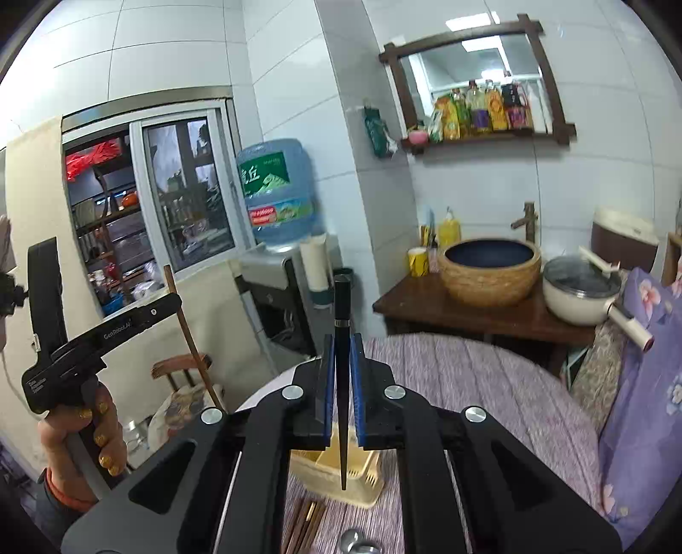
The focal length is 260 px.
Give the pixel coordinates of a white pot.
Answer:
(580,294)

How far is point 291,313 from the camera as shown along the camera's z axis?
0.954 m

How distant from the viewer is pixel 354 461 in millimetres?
326

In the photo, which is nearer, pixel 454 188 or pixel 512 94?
pixel 512 94

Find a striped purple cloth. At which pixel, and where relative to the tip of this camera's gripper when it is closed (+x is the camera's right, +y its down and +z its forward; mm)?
(490,384), offset (324, 202, 340)

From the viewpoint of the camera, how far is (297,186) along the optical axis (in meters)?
0.885

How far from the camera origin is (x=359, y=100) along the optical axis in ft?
2.731

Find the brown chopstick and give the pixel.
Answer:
(192, 341)

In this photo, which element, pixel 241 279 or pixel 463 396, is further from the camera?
pixel 241 279

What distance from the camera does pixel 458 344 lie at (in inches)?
24.55

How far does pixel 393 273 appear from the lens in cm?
106.5

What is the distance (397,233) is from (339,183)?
0.322m

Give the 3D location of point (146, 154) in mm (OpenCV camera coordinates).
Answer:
(-763, -470, 731)

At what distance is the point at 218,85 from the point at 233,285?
0.932 m

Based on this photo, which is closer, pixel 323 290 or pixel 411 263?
pixel 323 290

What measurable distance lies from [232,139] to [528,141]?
1.233 meters

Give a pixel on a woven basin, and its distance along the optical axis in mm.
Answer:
(490, 273), 660 mm

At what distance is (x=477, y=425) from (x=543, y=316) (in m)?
0.786

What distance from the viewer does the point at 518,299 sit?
681mm

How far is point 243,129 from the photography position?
100.2cm

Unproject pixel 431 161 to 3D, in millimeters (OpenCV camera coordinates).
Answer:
(396, -499, 1033)

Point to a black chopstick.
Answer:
[342,384]
